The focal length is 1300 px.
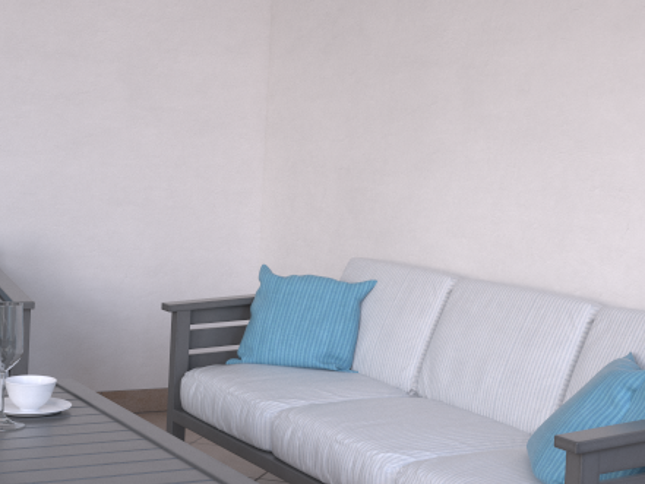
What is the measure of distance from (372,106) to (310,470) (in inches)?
68.4

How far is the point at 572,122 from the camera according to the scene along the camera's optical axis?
12.6ft

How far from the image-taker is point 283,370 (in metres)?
4.24

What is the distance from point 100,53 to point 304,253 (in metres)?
1.16

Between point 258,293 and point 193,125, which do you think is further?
point 193,125

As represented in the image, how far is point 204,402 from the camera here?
4.17m

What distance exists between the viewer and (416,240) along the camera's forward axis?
4.59 metres

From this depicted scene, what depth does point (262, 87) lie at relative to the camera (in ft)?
18.5

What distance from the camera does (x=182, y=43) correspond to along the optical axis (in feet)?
17.8

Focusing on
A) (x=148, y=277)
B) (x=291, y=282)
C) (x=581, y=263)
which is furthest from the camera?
(x=148, y=277)

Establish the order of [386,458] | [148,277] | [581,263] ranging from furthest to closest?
1. [148,277]
2. [581,263]
3. [386,458]

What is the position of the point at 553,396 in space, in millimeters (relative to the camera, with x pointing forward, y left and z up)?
(3483, -620, -415)

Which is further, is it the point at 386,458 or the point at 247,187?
the point at 247,187

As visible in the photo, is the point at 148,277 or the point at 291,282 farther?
the point at 148,277

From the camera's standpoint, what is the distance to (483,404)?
12.1 ft

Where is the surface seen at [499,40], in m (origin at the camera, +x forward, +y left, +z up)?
(4.16, -0.57, 0.65)

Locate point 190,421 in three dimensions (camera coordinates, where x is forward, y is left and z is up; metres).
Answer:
(4.28, 0.43, -0.58)

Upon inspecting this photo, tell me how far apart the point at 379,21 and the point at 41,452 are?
251 centimetres

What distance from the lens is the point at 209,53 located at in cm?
550

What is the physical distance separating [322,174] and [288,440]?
5.72 feet

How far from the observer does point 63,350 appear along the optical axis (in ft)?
17.4

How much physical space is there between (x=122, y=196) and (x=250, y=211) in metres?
0.59

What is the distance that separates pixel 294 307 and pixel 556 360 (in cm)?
112
